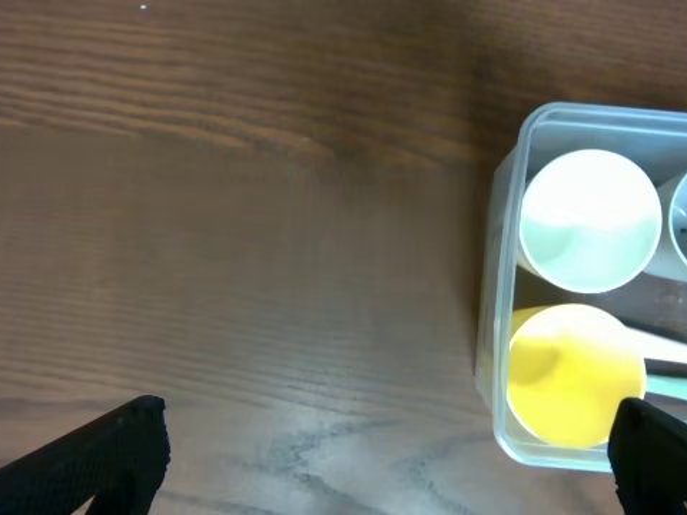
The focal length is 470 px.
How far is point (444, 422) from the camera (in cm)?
32.6
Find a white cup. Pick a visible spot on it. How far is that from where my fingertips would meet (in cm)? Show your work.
Where the fingertips would meet: at (378, 422), depth ≈ 9.5 cm
White cup: at (590, 216), depth ≈ 24.5 cm
Ahead = object depth - fingertip depth = 24.5 - 9.5 = 15.0 cm
Right of the fingertips ≈ 11.1 cm
Down from the fingertips ≈ -5.6 cm
Straight-line distance = √(ahead² + right² + down²) = √(15.0² + 11.1² + (-5.6)²) = 19.5 cm
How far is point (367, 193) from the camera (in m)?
0.329
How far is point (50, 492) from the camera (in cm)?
6.4
